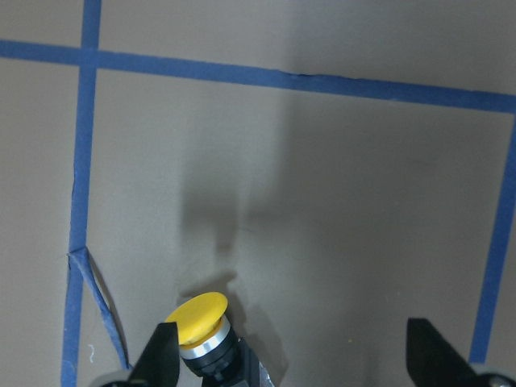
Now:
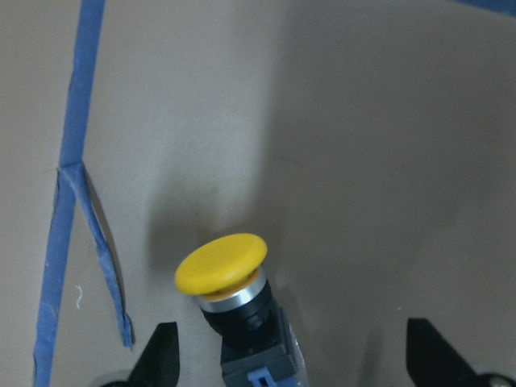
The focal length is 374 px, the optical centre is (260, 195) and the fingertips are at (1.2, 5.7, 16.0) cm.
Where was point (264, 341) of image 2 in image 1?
[231, 379]
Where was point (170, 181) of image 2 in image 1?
[154, 255]
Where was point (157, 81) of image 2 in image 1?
[138, 181]
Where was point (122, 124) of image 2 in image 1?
[114, 215]
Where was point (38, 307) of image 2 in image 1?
[60, 364]
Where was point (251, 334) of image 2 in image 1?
[220, 373]
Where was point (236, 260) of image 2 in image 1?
[203, 315]
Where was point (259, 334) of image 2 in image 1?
[226, 373]
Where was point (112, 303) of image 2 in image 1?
[117, 356]
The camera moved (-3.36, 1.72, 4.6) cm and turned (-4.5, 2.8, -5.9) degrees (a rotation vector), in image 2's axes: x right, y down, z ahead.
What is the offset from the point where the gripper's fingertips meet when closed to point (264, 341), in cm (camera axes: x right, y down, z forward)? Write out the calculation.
Same point in image 1: (231, 379)
Lens distortion: small
With the camera's turn undone = (231, 379) rotated by (4.5, -2.8, 5.9) degrees = (197, 340)
Disparity in x = 197 - 264 = -67 px
Pixels from centre = 197 - 260 = -63 px
Depth = (focal length × move right - pixels from centre × move ahead) / disparity = (374 × (-3.36) - (-63) × 4.6) / (-67) = (-1256.64 - (-289.8)) / (-67) = -966.84 / (-67) = 14.4 cm
Right of the camera = (x - centre x) × depth / focal length = (264 - 260) × 14.4 / 374 = 0.2 cm
Down from the camera = (y - centre y) × depth / focal length = (341 - 195) × 14.4 / 374 = 5.6 cm
Offset = (right, down, depth) - fingertips = (0.2, 5.6, 14.4) - (1.2, 5.7, 16.0) = (-1.0, -0.1, -1.6) cm
If I closed now, would that point be between the fingertips? yes
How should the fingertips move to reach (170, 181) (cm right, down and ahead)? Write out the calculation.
Same point in image 1: (154, 255)
Lens distortion: small
With the camera's turn undone = (154, 255) rotated by (4.5, -2.8, 5.9) degrees = (131, 214)
Disparity in x = 131 - 170 = -39 px
Pixels from centre = 131 - 260 = -129 px
Depth = (focal length × move right - pixels from centre × move ahead) / disparity = (374 × (-3.36) - (-129) × 4.6) / (-39) = (-1256.64 - (-593.4)) / (-39) = -663.24 / (-39) = 17.0 cm
Right of the camera = (x - centre x) × depth / focal length = (170 - 260) × 17.0 / 374 = -4.1 cm
Down from the camera = (y - centre y) × depth / focal length = (181 - 195) × 17.0 / 374 = -0.6 cm
Offset = (right, down, depth) - fingertips = (-4.1, -0.6, 17.0) - (1.2, 5.7, 16.0) = (-5.3, -6.3, 1.0) cm
If I closed now, would that point be between the fingertips? no
